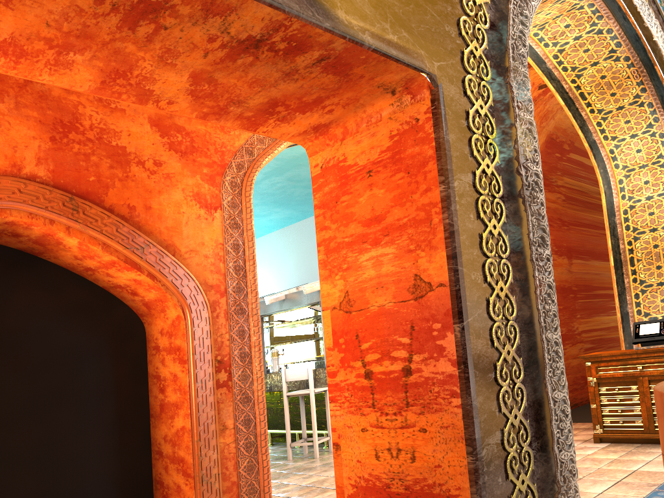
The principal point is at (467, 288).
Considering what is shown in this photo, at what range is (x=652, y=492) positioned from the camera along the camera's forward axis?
4.37m

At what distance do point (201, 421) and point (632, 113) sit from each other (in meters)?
5.39

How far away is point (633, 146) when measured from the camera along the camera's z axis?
21.4ft

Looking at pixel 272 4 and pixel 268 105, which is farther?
pixel 268 105

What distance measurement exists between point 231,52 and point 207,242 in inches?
120

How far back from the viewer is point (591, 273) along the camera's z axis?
1100cm

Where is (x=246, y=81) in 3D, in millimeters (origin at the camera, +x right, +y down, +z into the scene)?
(-1070, -995, 2653)

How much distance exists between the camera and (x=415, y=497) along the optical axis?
2892mm

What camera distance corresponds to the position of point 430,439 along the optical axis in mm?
2830

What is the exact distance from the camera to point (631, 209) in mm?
6699

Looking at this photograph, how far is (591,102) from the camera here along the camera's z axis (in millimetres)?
6316

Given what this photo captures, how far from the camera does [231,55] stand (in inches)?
95.4

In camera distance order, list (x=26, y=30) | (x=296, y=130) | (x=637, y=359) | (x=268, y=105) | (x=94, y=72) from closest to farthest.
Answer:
(x=26, y=30)
(x=94, y=72)
(x=268, y=105)
(x=296, y=130)
(x=637, y=359)

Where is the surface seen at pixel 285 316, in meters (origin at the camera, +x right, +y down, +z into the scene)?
(-3.99, 0.63, 12.30)

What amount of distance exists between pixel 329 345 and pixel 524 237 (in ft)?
4.41

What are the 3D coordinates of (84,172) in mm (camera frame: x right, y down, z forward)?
(-3040, -925, 4388)

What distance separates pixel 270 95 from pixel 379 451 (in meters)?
1.99

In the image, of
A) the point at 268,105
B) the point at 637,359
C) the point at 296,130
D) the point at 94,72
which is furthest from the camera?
the point at 637,359

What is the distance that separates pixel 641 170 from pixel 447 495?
5040 millimetres

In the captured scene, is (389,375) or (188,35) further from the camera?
(389,375)

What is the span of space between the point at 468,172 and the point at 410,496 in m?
1.74

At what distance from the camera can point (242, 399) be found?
5.10m

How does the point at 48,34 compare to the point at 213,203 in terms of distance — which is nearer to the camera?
the point at 48,34
